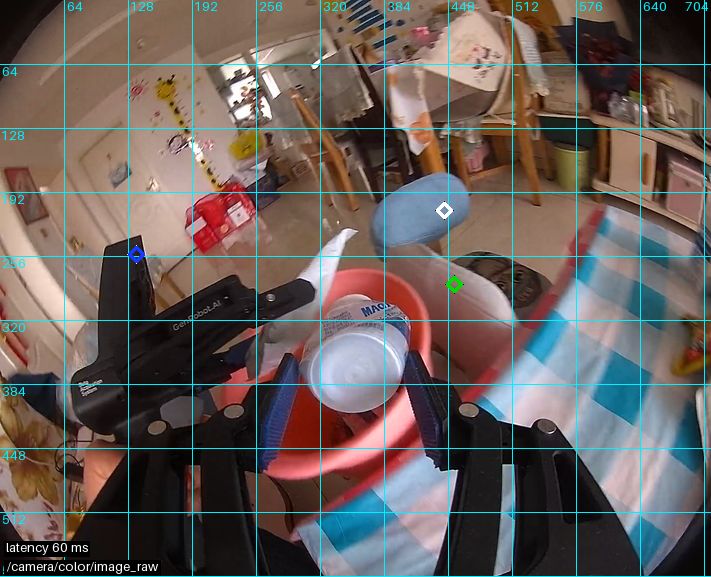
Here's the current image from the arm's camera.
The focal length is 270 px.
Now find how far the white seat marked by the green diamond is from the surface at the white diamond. They're about 30.1 centimetres apart.
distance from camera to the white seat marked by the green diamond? The camera is 29.9 centimetres from the white seat marked by the green diamond.
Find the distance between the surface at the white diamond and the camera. 53.8 centimetres from the camera.
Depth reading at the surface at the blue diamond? Close to 13.5 centimetres.
